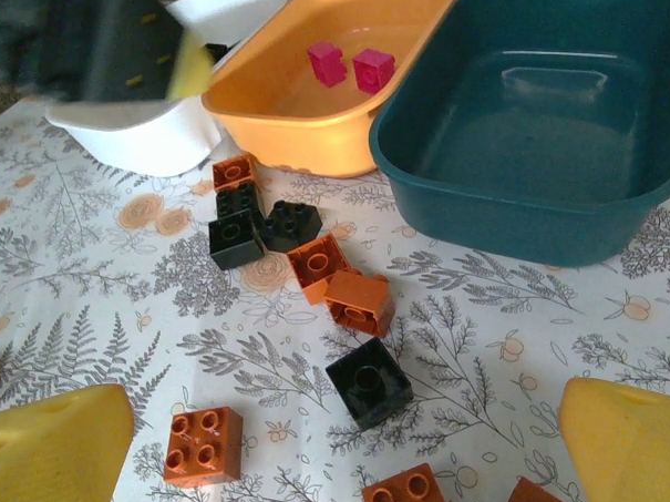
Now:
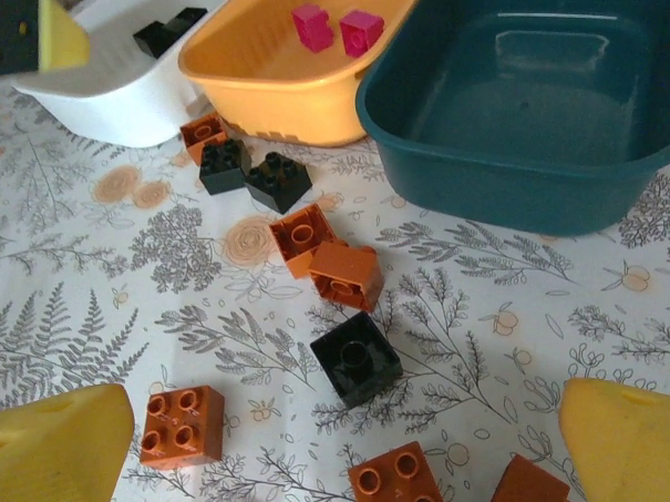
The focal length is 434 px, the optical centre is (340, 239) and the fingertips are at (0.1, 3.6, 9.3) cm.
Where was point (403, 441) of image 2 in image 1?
[414, 463]
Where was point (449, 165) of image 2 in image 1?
[457, 200]
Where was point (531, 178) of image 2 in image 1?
[534, 213]
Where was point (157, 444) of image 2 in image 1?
[181, 463]
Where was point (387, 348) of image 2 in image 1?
[398, 373]
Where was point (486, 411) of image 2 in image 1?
[494, 435]
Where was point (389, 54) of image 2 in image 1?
[400, 93]
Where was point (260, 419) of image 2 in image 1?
[277, 440]
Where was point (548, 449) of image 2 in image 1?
[553, 473]
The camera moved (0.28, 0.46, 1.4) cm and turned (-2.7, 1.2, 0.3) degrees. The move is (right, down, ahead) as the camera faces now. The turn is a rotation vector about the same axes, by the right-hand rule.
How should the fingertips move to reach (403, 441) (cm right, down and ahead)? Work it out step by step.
Match in image 1: (414, 463)
Lens distortion: small
Without the rotation = (414, 463) rotated by (2.7, -1.2, -0.3) degrees = (404, 437)
Disparity in y = 437 − 441 = -4 px, too small to triangulate
Estimated depth ≈ 19.5 cm
Right of the camera = (x − centre x) × depth ÷ focal length = (403 − 340) × 19.5 ÷ 434 = 2.8 cm
Down from the camera = (y − centre y) × depth ÷ focal length = (441 − 239) × 19.5 ÷ 434 = 9.1 cm
From the fingertips = (right, down, depth) − fingertips = (2.8, 9.1, 19.5) − (0.1, 3.6, 9.3) = (2.7, 5.5, 10.2) cm
Would the fingertips close on that exact spot? no
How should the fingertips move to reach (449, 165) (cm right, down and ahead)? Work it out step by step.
Match in image 1: (457, 200)
Lens distortion: small
Without the rotation = (457, 200) rotated by (2.7, -1.2, -0.3) degrees = (448, 179)
Disparity in y = 179 − 165 = 14 px
Pixels from centre = 179 − 239 = -60 px
Depth = (focal length × move down − pixels from centre × move ahead) ÷ disparity = (434 × 0.46 − (-60) × 1.4) ÷ 14 = (199.64 − (-84)) ÷ 14 = 283.64 ÷ 14 = 20.3 cm
Right of the camera = (x − centre x) × depth ÷ focal length = (449 − 340) × 20.3 ÷ 434 = 5.1 cm
Down from the camera = (y − centre y) × depth ÷ focal length = (165 − 239) × 20.3 ÷ 434 = -3.5 cm
From the fingertips = (right, down, depth) − fingertips = (5.1, -3.5, 20.3) − (0.1, 3.6, 9.3) = (5.0, -7.1, 11.0) cm
Would the fingertips close on that exact spot? no
